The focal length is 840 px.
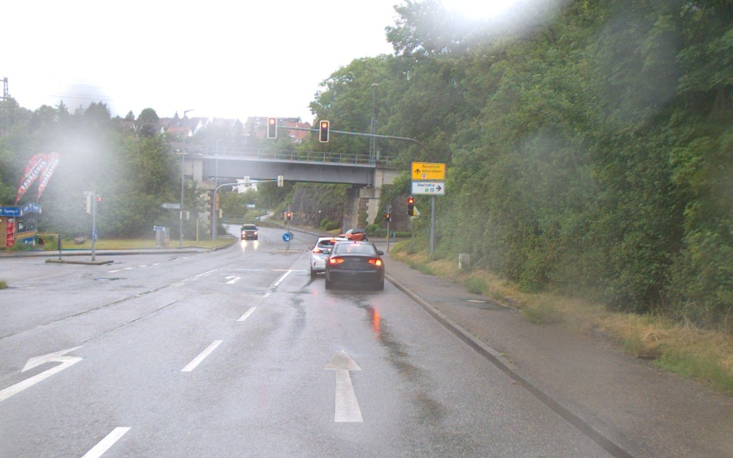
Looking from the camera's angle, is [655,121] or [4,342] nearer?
[4,342]

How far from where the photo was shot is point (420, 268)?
36.5 metres

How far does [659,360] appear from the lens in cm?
1141

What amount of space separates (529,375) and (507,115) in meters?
17.0

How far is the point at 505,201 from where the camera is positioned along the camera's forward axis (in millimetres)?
25034

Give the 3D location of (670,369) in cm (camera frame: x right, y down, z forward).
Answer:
(386, 170, 1072)

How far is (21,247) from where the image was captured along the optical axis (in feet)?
172

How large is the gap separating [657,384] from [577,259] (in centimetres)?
907

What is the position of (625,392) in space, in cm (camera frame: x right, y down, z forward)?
(261, 157, 848)

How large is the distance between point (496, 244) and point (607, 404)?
1961cm

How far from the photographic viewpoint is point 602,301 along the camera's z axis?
16.5 metres

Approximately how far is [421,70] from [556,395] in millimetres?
44882

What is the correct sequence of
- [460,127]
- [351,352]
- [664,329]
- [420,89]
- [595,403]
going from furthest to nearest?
[420,89], [460,127], [664,329], [351,352], [595,403]

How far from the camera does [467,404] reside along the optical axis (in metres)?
7.98

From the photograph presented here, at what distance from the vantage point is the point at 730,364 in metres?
9.64

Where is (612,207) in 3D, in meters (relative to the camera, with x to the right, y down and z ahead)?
(4.82, -0.41, 16.52)

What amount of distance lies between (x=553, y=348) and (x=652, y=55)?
4521mm

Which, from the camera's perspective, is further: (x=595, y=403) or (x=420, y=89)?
(x=420, y=89)

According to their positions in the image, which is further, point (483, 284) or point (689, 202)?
point (483, 284)

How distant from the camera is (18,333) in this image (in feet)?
43.5

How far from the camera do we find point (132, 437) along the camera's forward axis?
6574 mm

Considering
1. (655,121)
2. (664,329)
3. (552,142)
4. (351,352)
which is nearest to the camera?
(351,352)

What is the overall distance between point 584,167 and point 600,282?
10.5ft
